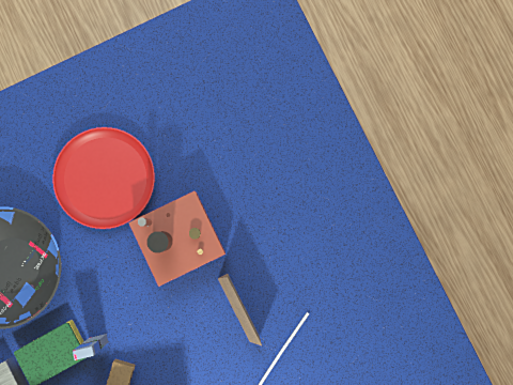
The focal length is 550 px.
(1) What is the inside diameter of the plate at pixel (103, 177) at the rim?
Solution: 14.7 centimeters
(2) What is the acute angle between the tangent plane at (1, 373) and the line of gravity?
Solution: 90 deg
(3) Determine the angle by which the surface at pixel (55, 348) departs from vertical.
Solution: 90 deg
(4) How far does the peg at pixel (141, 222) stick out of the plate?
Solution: 5.5 centimeters
